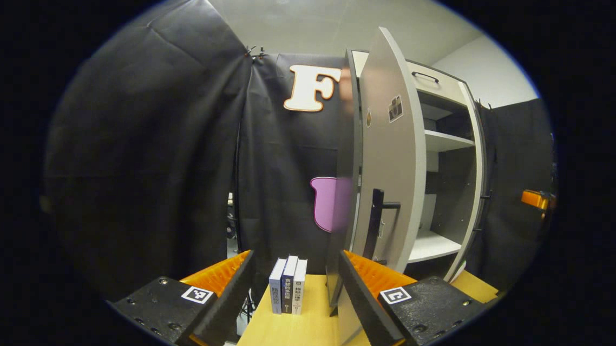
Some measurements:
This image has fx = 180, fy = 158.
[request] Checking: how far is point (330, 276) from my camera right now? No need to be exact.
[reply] 53 centimeters from the camera.
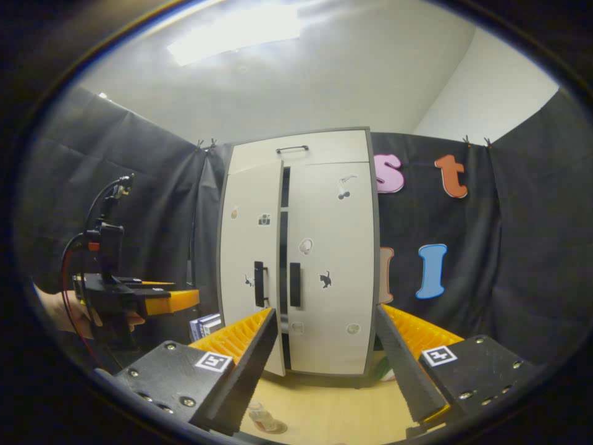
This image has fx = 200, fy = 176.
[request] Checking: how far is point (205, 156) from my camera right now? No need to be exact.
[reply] 118 centimeters from the camera.
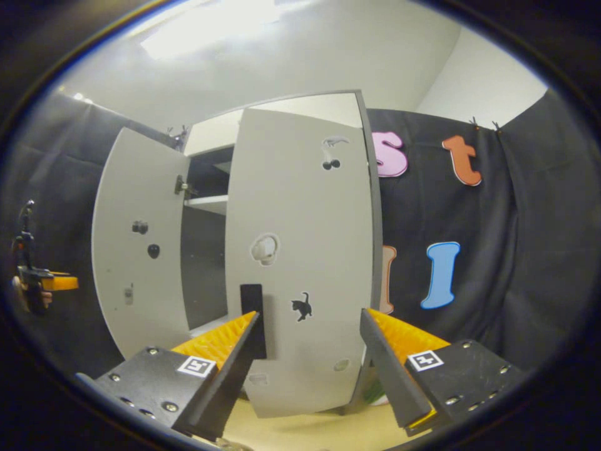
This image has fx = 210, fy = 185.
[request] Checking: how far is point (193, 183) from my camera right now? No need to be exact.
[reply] 56 centimeters from the camera.
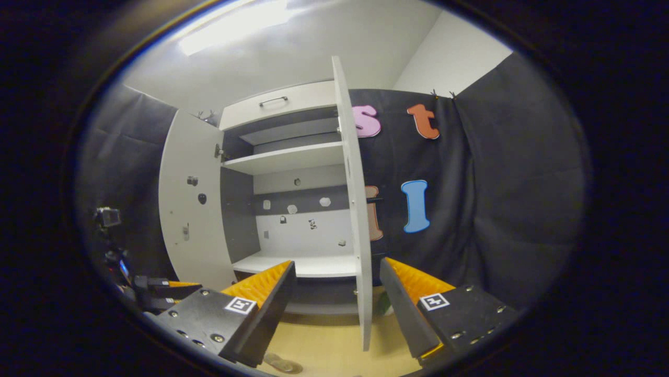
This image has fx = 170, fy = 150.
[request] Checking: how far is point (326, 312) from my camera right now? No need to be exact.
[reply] 50 centimeters from the camera.
